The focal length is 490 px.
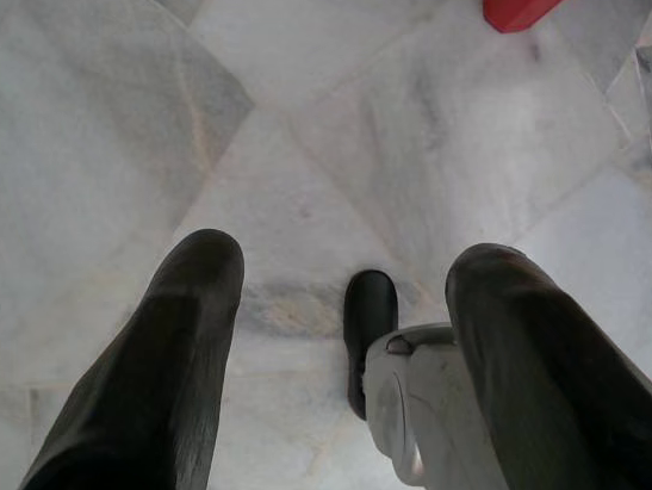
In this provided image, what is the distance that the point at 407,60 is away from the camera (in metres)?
0.66

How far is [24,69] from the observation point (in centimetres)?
61.7

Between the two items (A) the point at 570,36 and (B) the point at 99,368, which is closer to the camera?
(B) the point at 99,368

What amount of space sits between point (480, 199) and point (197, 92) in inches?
16.06

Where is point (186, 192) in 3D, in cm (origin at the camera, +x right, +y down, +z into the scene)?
(-18.4, -6.9, 63.2)

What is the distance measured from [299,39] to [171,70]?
175 mm

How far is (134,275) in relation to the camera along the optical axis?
0.63 metres

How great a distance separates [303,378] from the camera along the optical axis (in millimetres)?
647

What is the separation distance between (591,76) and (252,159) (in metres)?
0.49

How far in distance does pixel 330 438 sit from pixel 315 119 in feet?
1.40

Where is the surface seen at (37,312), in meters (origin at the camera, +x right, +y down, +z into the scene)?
(-0.379, 0.089, 0.622)

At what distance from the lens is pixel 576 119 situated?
684 millimetres

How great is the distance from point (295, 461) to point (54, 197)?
1.555 feet

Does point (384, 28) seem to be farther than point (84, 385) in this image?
Yes

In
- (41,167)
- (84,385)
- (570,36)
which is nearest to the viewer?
(84,385)

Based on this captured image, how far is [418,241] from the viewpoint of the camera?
66.2cm

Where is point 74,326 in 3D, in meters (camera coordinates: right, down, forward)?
(-0.332, 0.107, 0.627)

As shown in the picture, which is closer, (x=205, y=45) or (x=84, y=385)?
(x=84, y=385)

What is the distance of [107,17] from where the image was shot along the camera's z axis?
0.62 m

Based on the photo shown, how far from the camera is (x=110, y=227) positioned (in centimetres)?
62.7

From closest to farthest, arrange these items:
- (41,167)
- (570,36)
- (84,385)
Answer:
1. (84,385)
2. (41,167)
3. (570,36)

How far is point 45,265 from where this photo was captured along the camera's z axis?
0.62 m

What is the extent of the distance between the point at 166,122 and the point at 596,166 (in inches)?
23.42
